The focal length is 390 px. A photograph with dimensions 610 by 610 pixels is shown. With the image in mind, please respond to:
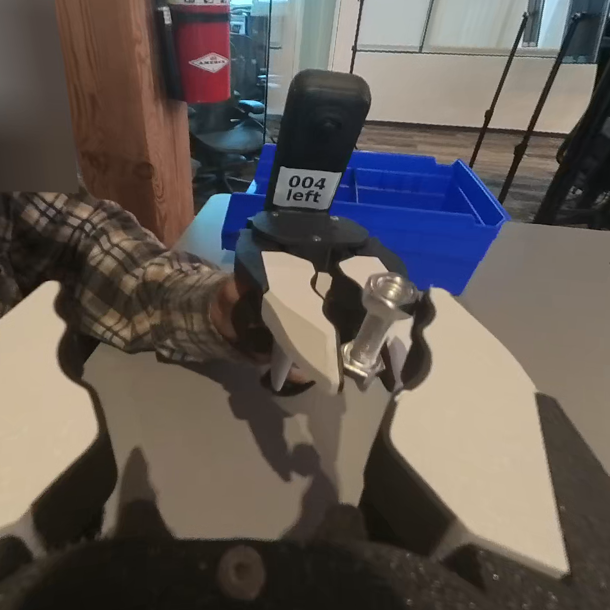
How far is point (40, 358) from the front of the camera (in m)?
0.079

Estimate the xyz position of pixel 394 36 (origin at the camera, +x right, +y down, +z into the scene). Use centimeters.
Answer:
(91.2, -291.9, 444.0)

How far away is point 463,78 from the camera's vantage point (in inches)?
180.68

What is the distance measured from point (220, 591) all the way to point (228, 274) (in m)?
0.284

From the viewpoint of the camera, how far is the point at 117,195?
0.712 meters

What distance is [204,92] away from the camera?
65.1 cm

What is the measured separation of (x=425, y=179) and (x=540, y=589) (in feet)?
1.973

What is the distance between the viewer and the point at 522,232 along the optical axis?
65.7cm

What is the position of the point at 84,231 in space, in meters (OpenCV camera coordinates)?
(-0.217, -0.072, 0.350)

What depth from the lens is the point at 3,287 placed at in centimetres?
29.6

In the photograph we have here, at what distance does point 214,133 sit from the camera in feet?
7.794

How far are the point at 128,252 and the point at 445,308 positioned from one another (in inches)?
12.36

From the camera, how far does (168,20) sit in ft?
1.863

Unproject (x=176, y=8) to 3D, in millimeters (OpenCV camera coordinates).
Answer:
(-202, -457, 574)

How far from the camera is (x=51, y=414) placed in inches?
2.66

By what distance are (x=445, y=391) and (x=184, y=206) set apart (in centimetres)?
82.5
